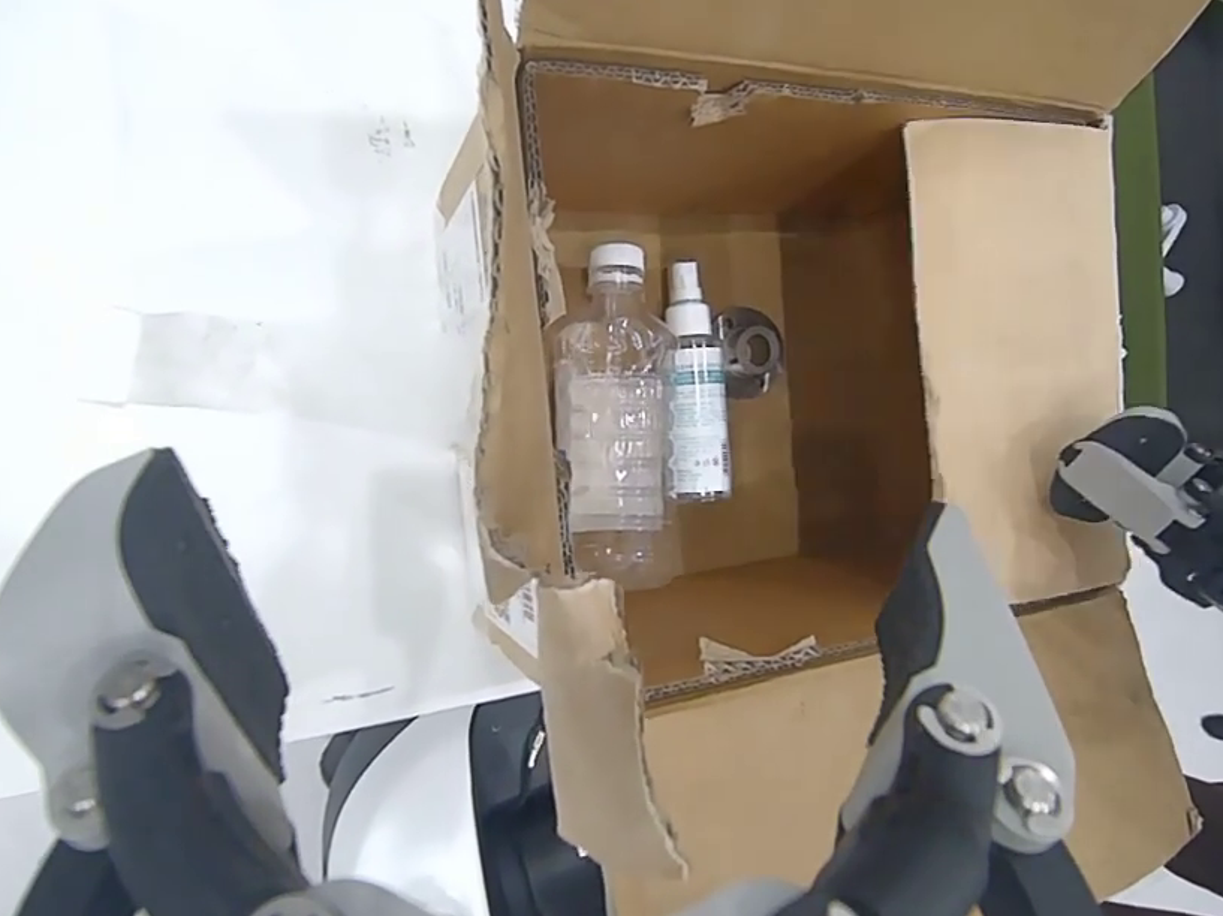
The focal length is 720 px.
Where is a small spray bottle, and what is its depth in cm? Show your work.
Position in the image: (698, 377)
Endpoints: (695, 260), (700, 501)
Size in the image = √((700 - 695)² + (501 - 260)²) = 241 px
True size ≈ 13.8 cm
Depth = focal length × true size / size in the image = 720 × 13.8 / 241 = 41.2 cm
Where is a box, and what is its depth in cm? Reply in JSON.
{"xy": [849, 336], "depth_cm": 45.2}
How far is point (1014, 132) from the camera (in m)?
0.322
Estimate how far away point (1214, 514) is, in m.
0.276
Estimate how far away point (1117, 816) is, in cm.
30.4
